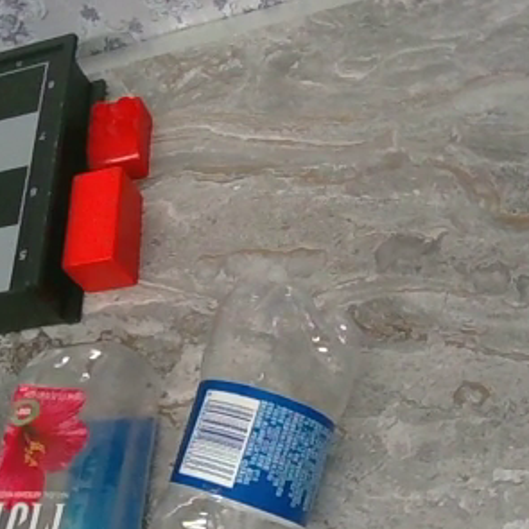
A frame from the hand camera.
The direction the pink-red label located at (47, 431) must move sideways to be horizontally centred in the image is right.
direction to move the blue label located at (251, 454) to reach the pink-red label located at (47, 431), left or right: left
